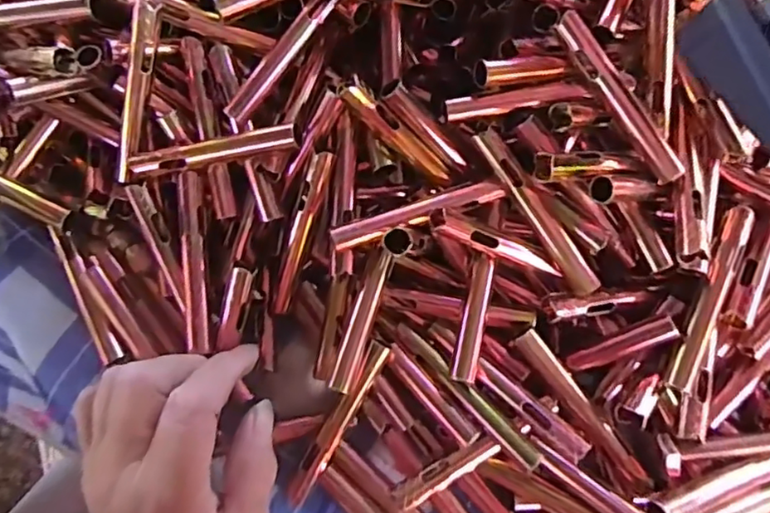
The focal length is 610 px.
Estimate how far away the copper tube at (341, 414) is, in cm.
27.7
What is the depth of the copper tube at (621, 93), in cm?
26.0
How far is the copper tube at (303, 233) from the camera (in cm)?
28.5
